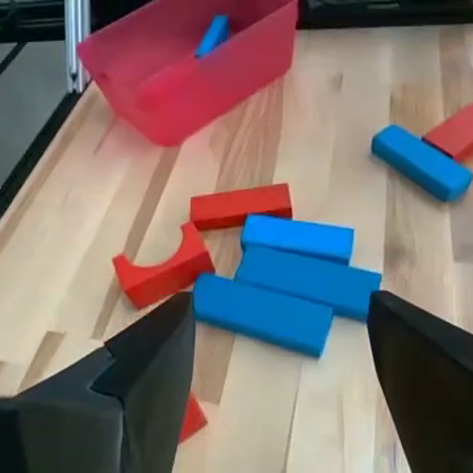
[request] How far and in which direction is the red bar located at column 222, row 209 from the gripper's fingertips? Give it as x, y, z in cm using camera axes x right, y down, z forward.
[reply] (-2.4, -4.1, 20.6)
